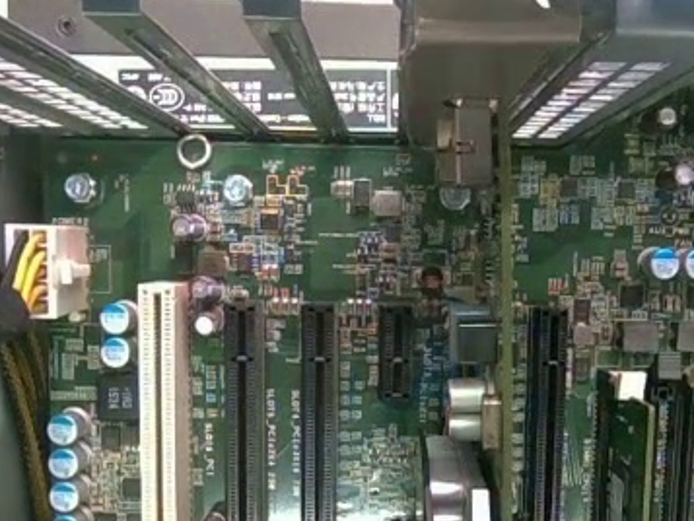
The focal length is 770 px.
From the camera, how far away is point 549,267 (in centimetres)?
20.6

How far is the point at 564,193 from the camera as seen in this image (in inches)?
8.07

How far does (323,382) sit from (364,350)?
0.046 ft

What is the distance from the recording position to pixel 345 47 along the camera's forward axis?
8.17 inches

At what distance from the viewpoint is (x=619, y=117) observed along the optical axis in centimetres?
16.0

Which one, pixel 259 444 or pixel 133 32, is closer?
pixel 133 32

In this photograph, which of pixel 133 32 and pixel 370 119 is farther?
pixel 370 119

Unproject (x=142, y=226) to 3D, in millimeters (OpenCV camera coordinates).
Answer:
(-54, -9, 213)

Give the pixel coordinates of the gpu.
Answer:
(455,496)

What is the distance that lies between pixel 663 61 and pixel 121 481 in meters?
0.17

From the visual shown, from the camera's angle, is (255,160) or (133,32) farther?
(255,160)

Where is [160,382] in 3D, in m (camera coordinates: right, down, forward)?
(-0.048, 0.032, 0.202)

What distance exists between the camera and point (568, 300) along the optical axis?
205mm

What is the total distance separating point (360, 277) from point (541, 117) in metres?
0.07

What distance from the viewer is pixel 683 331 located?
0.20 m

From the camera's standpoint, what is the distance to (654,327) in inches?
7.90

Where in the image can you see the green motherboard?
(306, 214)

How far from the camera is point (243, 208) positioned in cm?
21.1

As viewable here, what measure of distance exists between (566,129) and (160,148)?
0.11 metres
